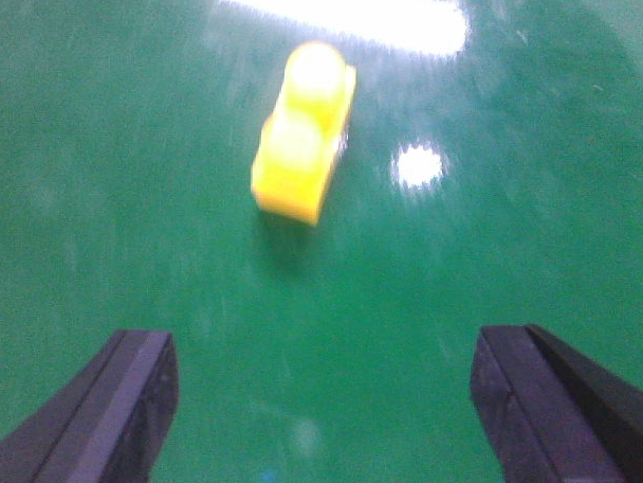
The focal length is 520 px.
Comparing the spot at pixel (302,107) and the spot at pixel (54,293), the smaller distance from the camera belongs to the spot at pixel (302,107).
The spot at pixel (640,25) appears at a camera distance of 287 mm.
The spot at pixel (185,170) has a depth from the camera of 269 mm.
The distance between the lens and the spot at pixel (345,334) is 260 mm.
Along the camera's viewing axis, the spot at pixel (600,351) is 259 mm out.
